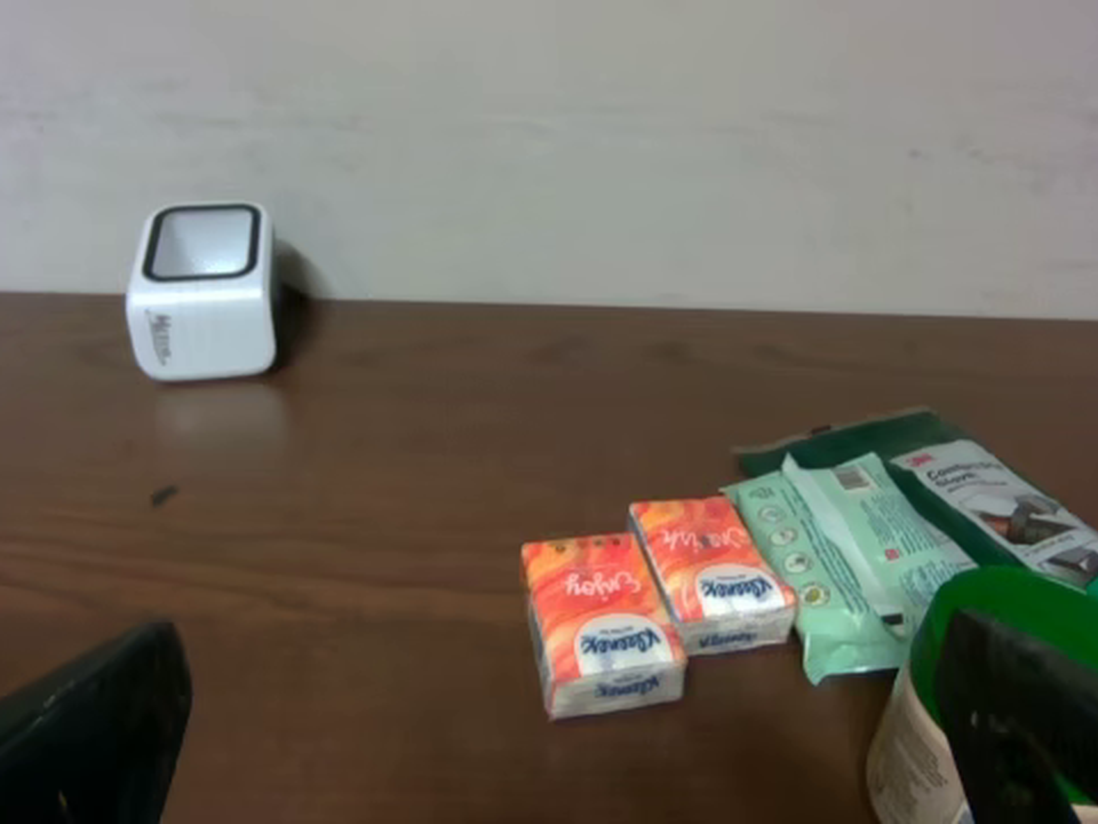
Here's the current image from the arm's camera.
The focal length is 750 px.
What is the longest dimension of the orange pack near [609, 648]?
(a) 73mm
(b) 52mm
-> a
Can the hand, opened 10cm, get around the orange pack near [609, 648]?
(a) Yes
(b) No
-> a
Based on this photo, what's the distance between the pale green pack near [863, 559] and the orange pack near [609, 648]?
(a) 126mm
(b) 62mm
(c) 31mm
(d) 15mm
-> a
